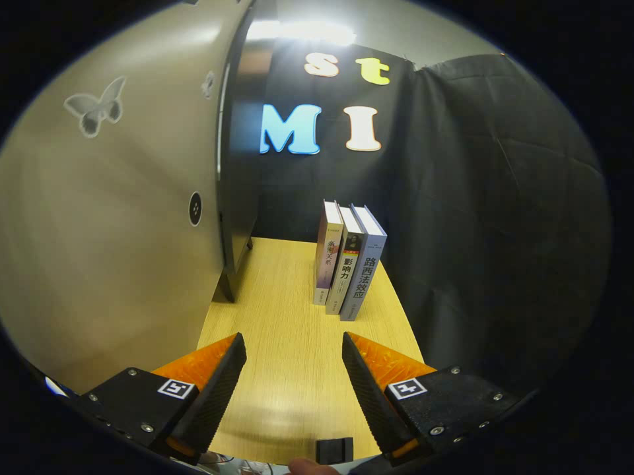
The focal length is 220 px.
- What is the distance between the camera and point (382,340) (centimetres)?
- 39.8 centimetres
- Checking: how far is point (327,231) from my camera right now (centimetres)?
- 38.9 centimetres
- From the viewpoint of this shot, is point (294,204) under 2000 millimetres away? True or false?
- true
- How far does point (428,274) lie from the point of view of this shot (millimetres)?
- 788 millimetres
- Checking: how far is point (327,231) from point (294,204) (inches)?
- 20.5 inches
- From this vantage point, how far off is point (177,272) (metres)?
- 0.195 metres
